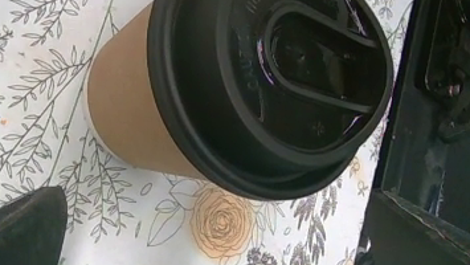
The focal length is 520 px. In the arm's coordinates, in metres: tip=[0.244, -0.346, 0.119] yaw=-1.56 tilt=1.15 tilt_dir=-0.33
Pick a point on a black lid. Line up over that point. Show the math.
Black lid: pixel (272, 66)
Spot straight below the gripper: (84, 207)
Error right in the picture ≈ 0.008 m
Error up in the picture ≈ 0.038 m
Picture right, in the arm's axes = (cos(yaw), sin(yaw)) = (cos(-1.56), sin(-1.56)) = (0.011, -1.000)
Picture up, in the arm's axes = (-sin(yaw), cos(yaw)) = (1.000, 0.011)
Move = error right × picture right + error up × picture up = 0.008 × (0.011, -1.000) + 0.038 × (1.000, 0.011) = (0.038, -0.008) m
New position = tip + move = (0.244, -0.346) + (0.038, -0.008) = (0.282, -0.354) m
Distance to move = √(0.038² + (-0.008)²) = 0.039 m
Lined up before moving (within 0.02 m)? 0.039 ≥ 0.02, so no
